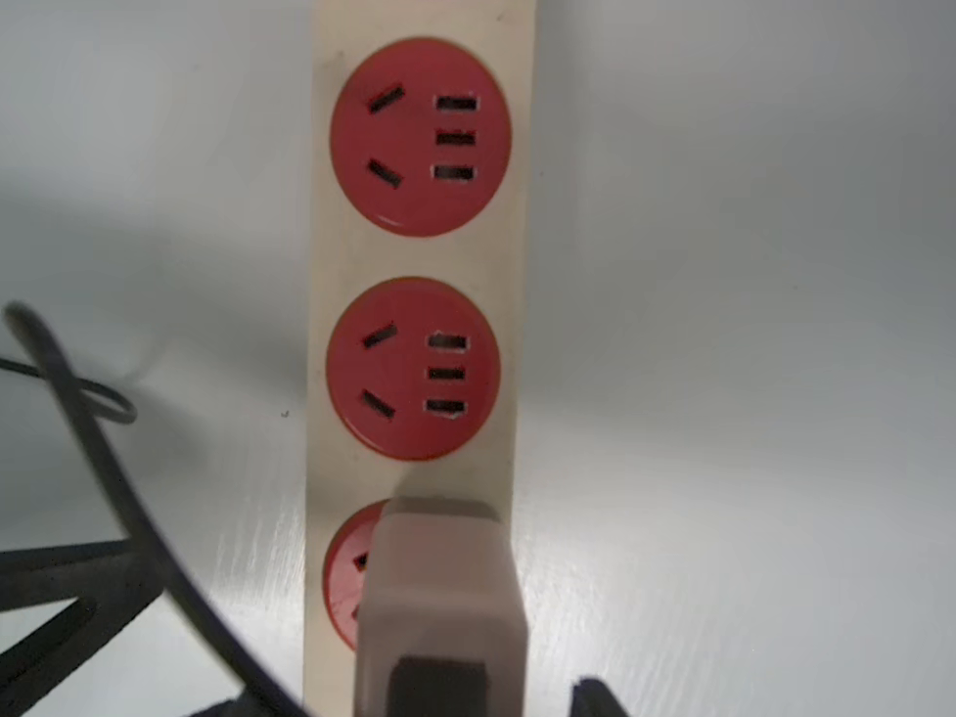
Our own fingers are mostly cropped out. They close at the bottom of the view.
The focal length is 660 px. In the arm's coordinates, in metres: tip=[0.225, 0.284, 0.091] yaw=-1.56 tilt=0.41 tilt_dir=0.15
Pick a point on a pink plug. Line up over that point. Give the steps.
Pink plug: at (438, 592)
Where the gripper would land: (426, 713)
Offset right in the picture ≈ 0.001 m
Offset up in the picture ≈ 0.015 m
Picture right, in the arm's axes = (cos(yaw), sin(yaw)) = (cos(-1.56), sin(-1.56)) = (0.011, -1.000)
Picture up, in the arm's axes = (-sin(yaw), cos(yaw)) = (1.000, 0.011)
Move = offset right · picture right + offset up · picture up = 0.001 · (0.011, -1.000) + 0.015 · (1.000, 0.011) = (0.015, -0.001) m
New position = tip + move = (0.225, 0.284) + (0.015, -0.001) = (0.240, 0.283) m
Distance to move = √(0.015² + (-0.001)²) = 0.015 m
Lined up before moving (within 0.02 m)? 0.015 < 0.02, so yes
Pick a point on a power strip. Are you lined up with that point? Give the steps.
Power strip: at (418, 256)
Where the gripper would land: (426, 713)
Offset right in the picture ≈ -0.005 m
Offset up in the picture ≈ 0.064 m
Picture right, in the arm's axes = (cos(yaw), sin(yaw)) = (cos(-1.56), sin(-1.56)) = (0.011, -1.000)
Picture up, in the arm's axes = (-sin(yaw), cos(yaw)) = (1.000, 0.011)
Move = offset right · picture right + offset up · picture up = -0.005 · (0.011, -1.000) + 0.064 · (1.000, 0.011) = (0.064, 0.006) m
New position = tip + move = (0.225, 0.284) + (0.064, 0.006) = (0.289, 0.290) m
Distance to move = √(0.064² + 0.006²) = 0.064 m
Lined up (within 0.02 m)? 0.064 ≥ 0.02, so no
